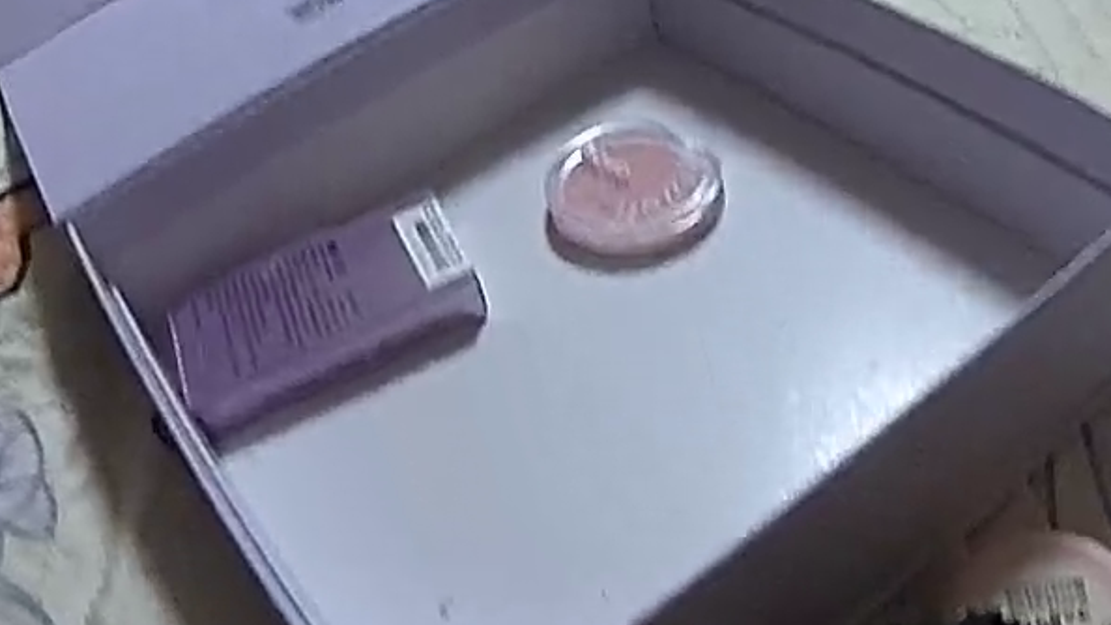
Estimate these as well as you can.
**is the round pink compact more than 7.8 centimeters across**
No.

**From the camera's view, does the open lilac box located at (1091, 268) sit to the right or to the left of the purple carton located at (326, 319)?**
Right.

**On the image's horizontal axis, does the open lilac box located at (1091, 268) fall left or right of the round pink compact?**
Right.

